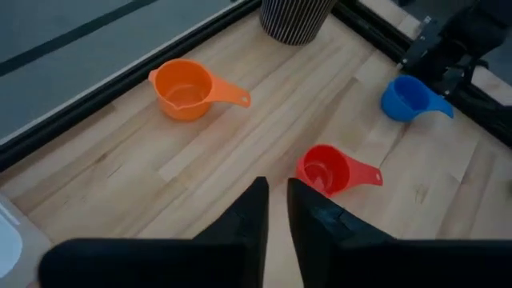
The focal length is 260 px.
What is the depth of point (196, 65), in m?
0.40
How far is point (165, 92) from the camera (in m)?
0.40
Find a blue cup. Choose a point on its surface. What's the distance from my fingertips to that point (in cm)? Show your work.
Where the fingertips would meet: pixel (281, 192), depth ≈ 11.0 cm
Blue cup: pixel (410, 99), depth ≈ 49.5 cm
Ahead = object depth - fingertip depth = 49.5 - 11.0 = 38.5 cm
Right of the fingertips ≈ 28.3 cm
Down from the fingertips ≈ -11.0 cm
Total distance = sqrt(ahead^2 + right^2 + down^2) = sqrt(38.5^2 + 28.3^2 + (-11.0)^2) = 49.0 cm
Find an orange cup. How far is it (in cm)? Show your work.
Location: (189, 87)
Edge pixels: (193, 61), (205, 112)
Size in the image = sqrt((205 - 193)^2 + (112 - 61)^2) = 52 px
True size ≈ 8.1 cm
Depth = focal length * true size / size in the image = 260 * 8.1 / 52 = 40.5 cm
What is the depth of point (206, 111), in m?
0.41
